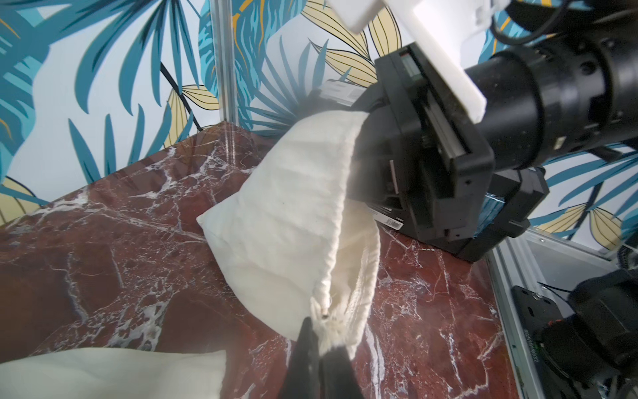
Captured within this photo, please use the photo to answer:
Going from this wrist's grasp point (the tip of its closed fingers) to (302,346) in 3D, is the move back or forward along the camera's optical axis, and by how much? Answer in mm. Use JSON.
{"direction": "back", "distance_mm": 21}

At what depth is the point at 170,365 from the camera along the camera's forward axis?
20.4cm

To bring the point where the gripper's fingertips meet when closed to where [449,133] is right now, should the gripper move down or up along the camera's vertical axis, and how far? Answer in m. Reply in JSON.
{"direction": "up", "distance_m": 0.077}

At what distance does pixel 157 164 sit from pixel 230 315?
0.345 m

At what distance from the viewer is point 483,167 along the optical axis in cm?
8.6

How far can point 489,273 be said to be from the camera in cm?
42.7

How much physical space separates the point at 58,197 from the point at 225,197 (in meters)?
0.257

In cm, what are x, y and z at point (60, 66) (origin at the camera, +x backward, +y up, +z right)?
(-32.2, 18.0, -37.3)

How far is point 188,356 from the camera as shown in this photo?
0.219 meters

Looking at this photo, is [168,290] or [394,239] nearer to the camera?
[168,290]

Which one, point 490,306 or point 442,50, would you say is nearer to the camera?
point 442,50

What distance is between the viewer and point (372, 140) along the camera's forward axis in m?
0.114

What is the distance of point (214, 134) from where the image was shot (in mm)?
583

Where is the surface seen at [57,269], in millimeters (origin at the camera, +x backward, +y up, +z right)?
(-280, -83, -328)

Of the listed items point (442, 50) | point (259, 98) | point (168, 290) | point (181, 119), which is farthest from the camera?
point (259, 98)

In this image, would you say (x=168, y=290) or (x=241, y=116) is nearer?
(x=168, y=290)

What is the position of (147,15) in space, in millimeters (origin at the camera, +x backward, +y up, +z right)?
(-403, 310, -311)

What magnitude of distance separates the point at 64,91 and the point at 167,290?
324 mm

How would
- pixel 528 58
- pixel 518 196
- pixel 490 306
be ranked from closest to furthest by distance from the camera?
pixel 528 58
pixel 518 196
pixel 490 306

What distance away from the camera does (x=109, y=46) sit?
36.8 cm

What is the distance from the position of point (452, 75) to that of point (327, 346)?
10.2 cm

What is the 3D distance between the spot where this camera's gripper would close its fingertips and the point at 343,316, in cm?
2.4

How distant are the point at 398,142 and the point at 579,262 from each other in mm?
681

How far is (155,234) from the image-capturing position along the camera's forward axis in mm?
341

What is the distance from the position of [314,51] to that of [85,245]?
53.3cm

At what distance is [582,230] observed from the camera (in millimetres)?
526

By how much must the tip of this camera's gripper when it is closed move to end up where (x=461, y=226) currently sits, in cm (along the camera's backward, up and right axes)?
(-2.1, 3.7, 7.4)
